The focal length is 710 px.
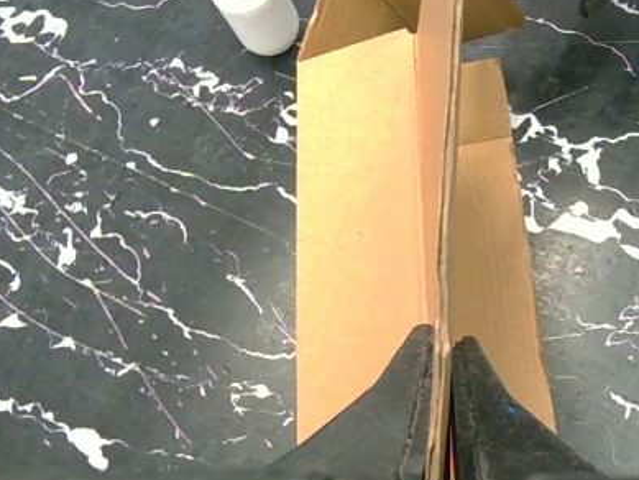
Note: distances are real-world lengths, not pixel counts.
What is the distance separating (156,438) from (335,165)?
0.164 meters

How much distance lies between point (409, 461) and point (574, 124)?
288 millimetres

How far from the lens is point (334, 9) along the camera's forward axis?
29.1 centimetres

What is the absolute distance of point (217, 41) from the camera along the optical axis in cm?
41.4

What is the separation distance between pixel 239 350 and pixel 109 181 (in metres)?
0.123

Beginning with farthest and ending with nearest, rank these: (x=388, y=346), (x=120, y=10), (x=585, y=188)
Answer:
(x=120, y=10) → (x=585, y=188) → (x=388, y=346)

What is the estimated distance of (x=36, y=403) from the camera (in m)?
0.367

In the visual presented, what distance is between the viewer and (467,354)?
0.407 ft

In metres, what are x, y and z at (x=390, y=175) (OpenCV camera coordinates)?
(0.025, -0.022, 0.246)

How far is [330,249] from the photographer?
0.808ft

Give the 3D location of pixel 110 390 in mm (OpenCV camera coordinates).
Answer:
(-96, 71, 357)

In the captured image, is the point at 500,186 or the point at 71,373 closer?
the point at 500,186

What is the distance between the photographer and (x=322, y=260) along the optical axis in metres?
0.246

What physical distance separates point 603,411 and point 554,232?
84 mm

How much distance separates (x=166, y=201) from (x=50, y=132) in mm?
88

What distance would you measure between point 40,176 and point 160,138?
6.9cm

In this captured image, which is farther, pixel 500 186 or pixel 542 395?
pixel 500 186

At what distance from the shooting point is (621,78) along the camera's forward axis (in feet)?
1.093

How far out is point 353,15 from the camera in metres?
0.297

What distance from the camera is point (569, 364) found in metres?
0.295

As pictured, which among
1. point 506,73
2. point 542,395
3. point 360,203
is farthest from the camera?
point 506,73

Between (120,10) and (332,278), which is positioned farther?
(120,10)

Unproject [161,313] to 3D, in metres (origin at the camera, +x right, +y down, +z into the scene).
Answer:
(-0.074, 0.036, 0.364)
